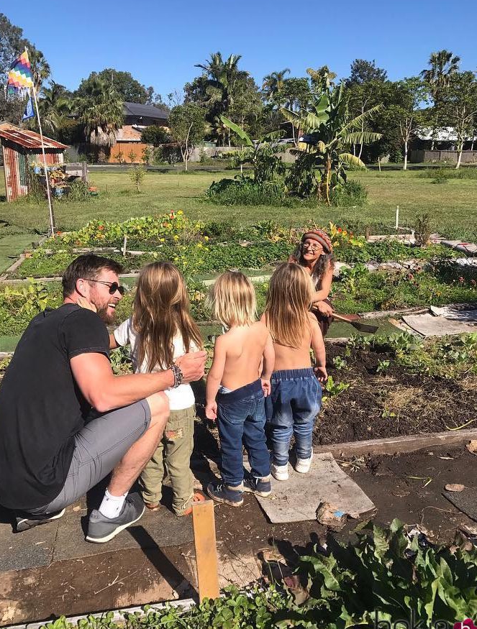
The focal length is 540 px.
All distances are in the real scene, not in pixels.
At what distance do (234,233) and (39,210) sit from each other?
31.5ft

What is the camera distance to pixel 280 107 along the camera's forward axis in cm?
2126

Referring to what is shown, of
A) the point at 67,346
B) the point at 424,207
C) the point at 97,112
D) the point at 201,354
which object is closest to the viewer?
the point at 67,346

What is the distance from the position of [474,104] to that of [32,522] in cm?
5087

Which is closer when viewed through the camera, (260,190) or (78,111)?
(260,190)

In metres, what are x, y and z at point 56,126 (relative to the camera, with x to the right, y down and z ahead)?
(-16.90, -17.51, 50.49)

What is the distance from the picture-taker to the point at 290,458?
12.9ft

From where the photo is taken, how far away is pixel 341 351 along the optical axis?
18.6 feet

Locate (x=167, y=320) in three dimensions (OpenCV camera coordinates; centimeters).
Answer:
(-41, 4, 316)

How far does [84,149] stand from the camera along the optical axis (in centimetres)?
5125

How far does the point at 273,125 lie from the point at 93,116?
54.3 feet

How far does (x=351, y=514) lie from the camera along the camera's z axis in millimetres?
3246

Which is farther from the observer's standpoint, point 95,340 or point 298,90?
point 298,90

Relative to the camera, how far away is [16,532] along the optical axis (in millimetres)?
3090

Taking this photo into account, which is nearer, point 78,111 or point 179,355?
point 179,355

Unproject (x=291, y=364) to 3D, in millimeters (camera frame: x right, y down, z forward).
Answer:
(351, 336, 3645)

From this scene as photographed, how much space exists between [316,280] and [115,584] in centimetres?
305

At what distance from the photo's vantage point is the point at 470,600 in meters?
2.02

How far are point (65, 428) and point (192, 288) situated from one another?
16.6 feet

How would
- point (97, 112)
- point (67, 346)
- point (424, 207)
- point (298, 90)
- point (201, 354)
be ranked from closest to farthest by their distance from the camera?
point (67, 346) → point (201, 354) → point (424, 207) → point (97, 112) → point (298, 90)

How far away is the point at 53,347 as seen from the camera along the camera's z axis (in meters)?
2.72

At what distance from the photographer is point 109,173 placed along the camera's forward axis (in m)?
37.1

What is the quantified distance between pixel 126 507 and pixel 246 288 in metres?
1.45
